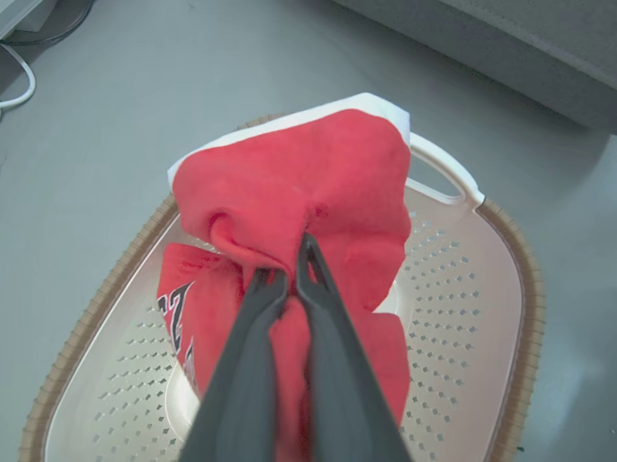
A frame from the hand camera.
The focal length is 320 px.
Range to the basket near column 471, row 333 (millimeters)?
About 226 mm
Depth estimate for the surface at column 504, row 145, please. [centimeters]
About 38.7 cm
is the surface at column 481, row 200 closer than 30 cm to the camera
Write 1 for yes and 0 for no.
1
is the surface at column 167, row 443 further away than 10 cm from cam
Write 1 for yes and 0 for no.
1
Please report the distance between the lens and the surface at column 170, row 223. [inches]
About 7.8 in
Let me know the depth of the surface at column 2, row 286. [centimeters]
About 32.5 cm
